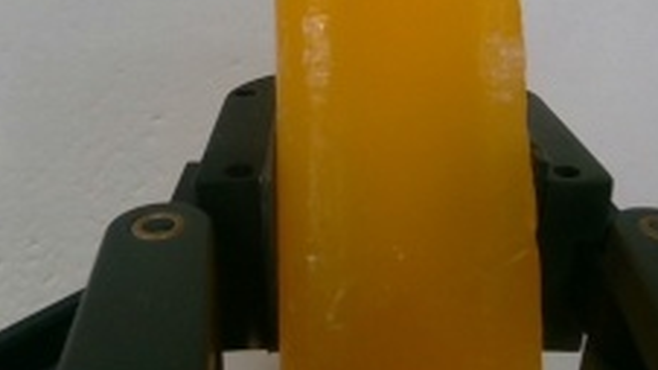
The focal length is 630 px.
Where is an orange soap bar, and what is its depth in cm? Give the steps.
Location: (409, 269)
Edges: (279, 170), (529, 164)
Apparent span = √((529 - 279)² + (170 - 164)²) = 250 px
Real span ≈ 3.2 cm
Distance = focal length × real span / apparent span = 630 × 3.2 / 250 = 8.1 cm
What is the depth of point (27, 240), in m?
0.150
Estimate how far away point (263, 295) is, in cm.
8.4
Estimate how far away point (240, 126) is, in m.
0.096
